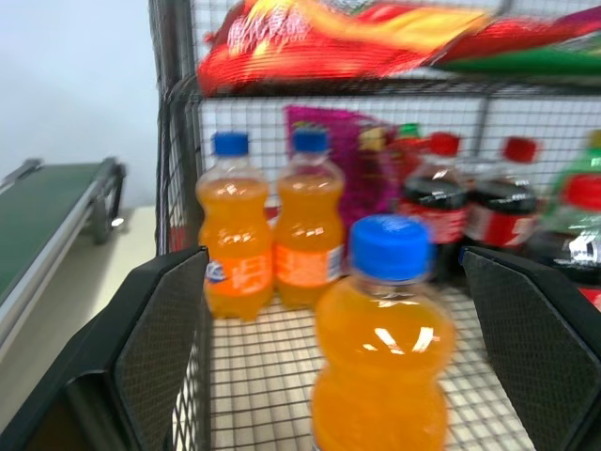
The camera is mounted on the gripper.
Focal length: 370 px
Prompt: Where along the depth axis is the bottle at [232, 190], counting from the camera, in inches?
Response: Approximately 11.8 in.

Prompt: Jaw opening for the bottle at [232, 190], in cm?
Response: Just about 5.8 cm.

